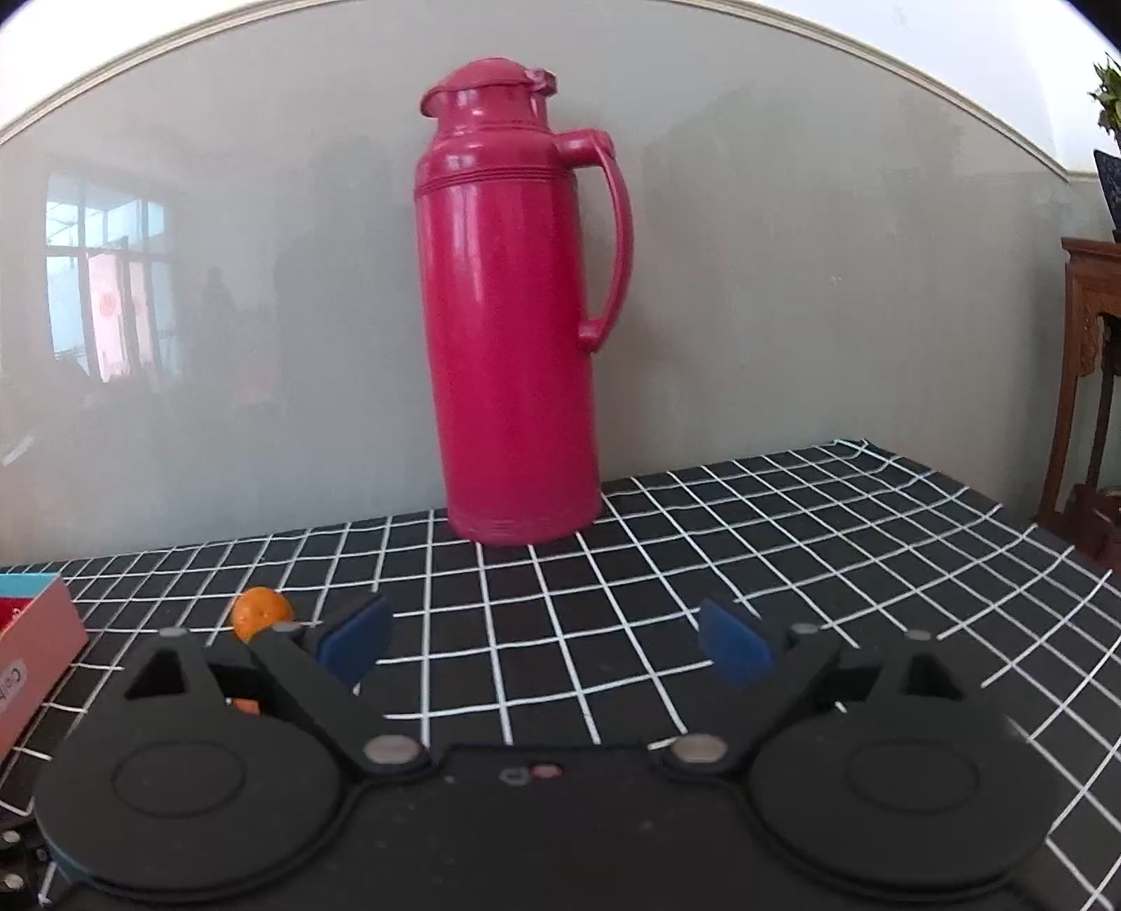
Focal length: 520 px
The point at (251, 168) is 0.342 m above the table.
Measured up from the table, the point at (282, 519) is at 0.000 m.
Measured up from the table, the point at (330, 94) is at 0.404 m.
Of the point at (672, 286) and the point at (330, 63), the point at (330, 63) is higher.
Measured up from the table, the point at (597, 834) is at 0.137 m.
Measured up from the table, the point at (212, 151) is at 0.374 m.
